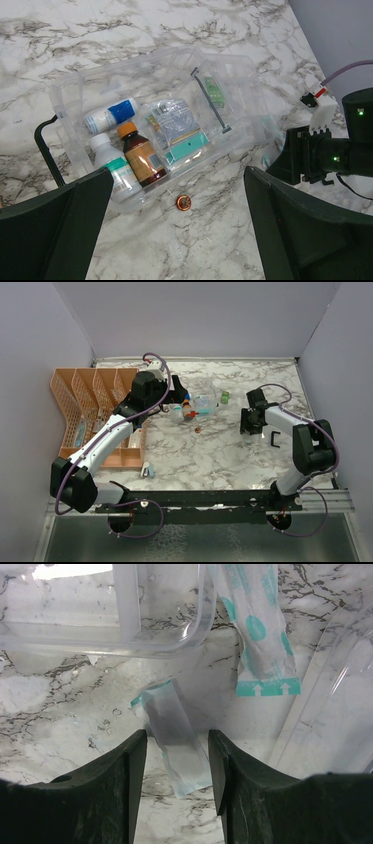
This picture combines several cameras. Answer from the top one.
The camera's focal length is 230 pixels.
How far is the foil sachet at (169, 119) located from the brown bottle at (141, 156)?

7.6 cm

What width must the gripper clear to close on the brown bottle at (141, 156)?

4.1 cm

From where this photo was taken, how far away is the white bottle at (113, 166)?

31.4 cm

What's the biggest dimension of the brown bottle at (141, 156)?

9.9 cm

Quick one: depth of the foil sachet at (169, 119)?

37.0 cm

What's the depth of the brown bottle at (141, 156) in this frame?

33.6 cm

